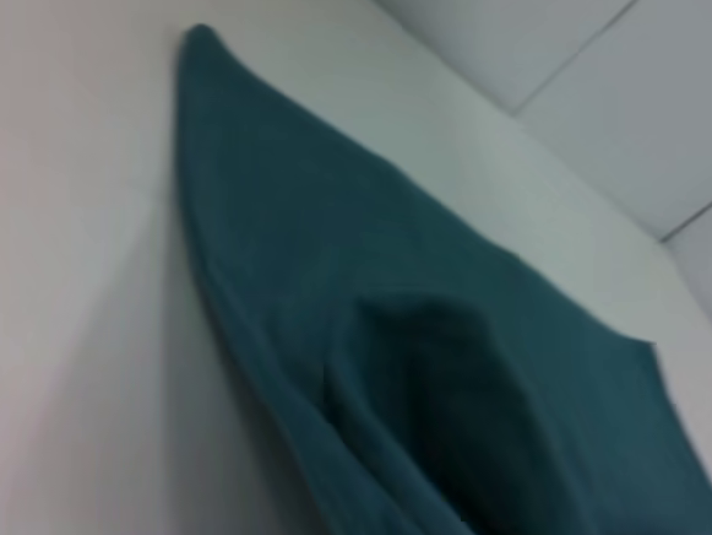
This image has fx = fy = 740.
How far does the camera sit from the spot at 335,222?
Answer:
Approx. 44.0 centimeters
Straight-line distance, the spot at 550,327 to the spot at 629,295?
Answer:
Approx. 28.7 centimeters
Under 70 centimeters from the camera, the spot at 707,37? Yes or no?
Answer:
No
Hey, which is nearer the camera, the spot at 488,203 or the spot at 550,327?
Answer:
The spot at 550,327
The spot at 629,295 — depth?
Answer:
Approx. 82.8 centimeters
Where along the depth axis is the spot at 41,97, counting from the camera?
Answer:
Approx. 32.5 centimeters
